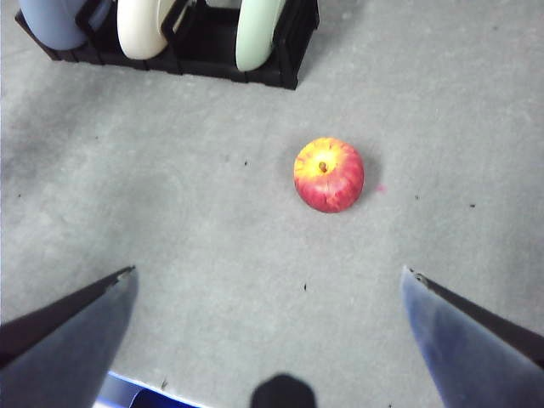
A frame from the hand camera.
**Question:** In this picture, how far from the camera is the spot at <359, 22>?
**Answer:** Around 51.6 cm

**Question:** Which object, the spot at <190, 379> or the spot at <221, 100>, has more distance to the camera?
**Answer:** The spot at <221, 100>

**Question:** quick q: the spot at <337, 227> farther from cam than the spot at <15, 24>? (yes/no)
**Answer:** No

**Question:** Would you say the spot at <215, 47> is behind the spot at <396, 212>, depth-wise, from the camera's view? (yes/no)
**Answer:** Yes

